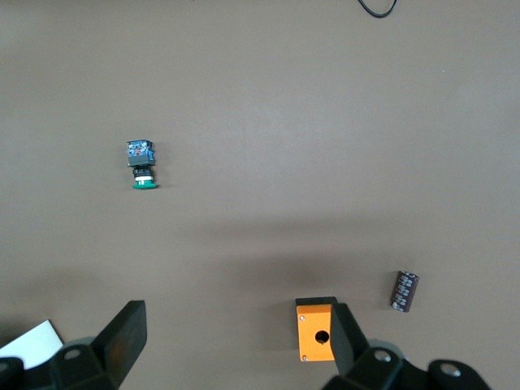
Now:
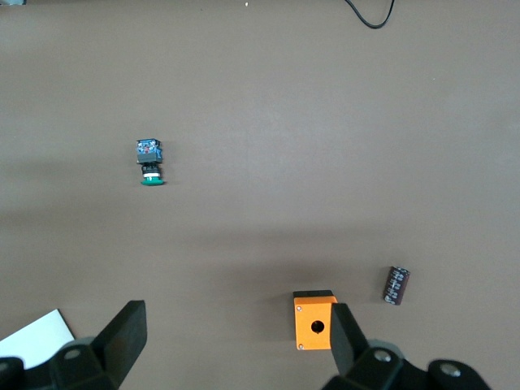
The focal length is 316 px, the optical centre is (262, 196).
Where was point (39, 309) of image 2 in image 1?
[29, 321]
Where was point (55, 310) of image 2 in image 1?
[46, 321]
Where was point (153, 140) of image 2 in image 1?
[144, 142]
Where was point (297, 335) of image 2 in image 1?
[301, 345]
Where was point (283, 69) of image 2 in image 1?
[281, 63]
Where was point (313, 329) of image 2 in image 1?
[317, 339]
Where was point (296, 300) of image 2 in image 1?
[298, 308]
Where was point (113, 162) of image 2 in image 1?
[103, 164]
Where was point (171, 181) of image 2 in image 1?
[164, 184]
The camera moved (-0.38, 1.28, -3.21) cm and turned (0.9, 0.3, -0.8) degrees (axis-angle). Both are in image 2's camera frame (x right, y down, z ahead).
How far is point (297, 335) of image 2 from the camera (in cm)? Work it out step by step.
Same point in image 1: (301, 345)
Lens distortion: small
With the camera's turn undone = (301, 345) rotated by (-0.9, -0.3, 0.8) degrees = (297, 352)
Disparity in y = 352 - 335 = 17 px
Pixels from centre = 352 - 196 = 156 px
Depth = (focal length × move down - pixels from centre × move ahead) / disparity = (316 × 1.28 - 156 × (-3.21)) / 17 = (404.48 - (-500.76)) / 17 = 905.24 / 17 = 53.2 cm
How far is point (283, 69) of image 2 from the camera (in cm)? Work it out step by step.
Same point in image 1: (281, 63)
Lens distortion: small
With the camera's turn undone = (281, 63) rotated by (-0.9, -0.3, 0.8) degrees = (281, 69)
Disparity in x = 281 - 283 = -2 px, too small to triangulate
Depth by eye ≈ 55.5 cm
